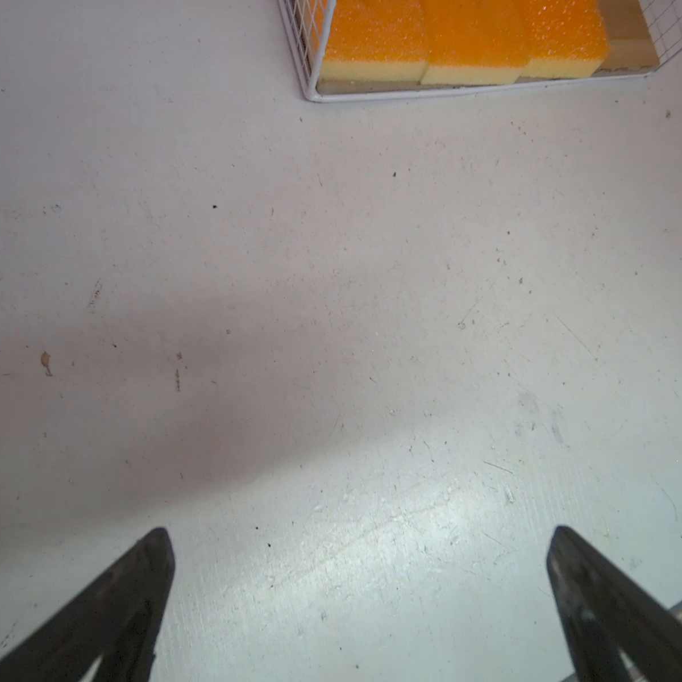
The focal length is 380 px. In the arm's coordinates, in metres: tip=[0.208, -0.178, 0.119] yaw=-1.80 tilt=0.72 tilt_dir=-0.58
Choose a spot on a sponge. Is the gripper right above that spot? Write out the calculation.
Sponge: at (566, 32)
Where the gripper would land: (294, 483)
Gap right in the picture ≈ 0.165 m
Gap up in the picture ≈ 0.263 m
Picture right, in the arm's axes = (cos(yaw), sin(yaw)) = (cos(-1.80), sin(-1.80)) = (-0.227, -0.974)
Picture up, in the arm's axes = (-sin(yaw), cos(yaw)) = (0.974, -0.227)
Move = gap right · picture right + gap up · picture up = 0.165 · (-0.227, -0.974) + 0.263 · (0.974, -0.227) = (0.219, -0.220) m
Target = tip + move = (0.208, -0.178) + (0.219, -0.220) = (0.427, -0.398) m
Length of the move = √(0.219² + (-0.220)²) = 0.310 m
Lined up (within 0.02 m)? 0.310 ≥ 0.02, so no
